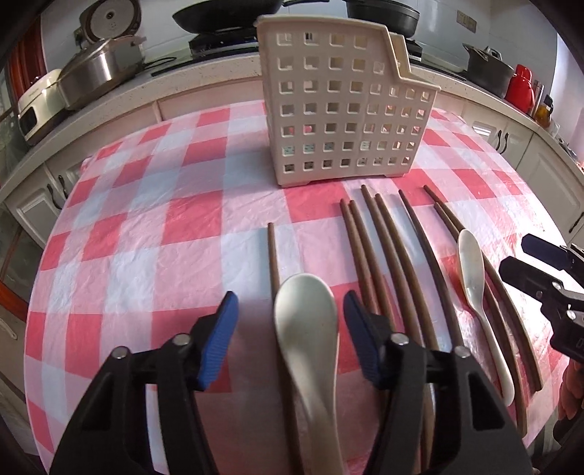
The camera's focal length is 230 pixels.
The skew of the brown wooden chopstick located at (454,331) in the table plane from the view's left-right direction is 71°.
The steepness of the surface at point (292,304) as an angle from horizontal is 19°.
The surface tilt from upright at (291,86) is 1°.
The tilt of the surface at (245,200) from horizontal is 0°.
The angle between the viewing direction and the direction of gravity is 37°.
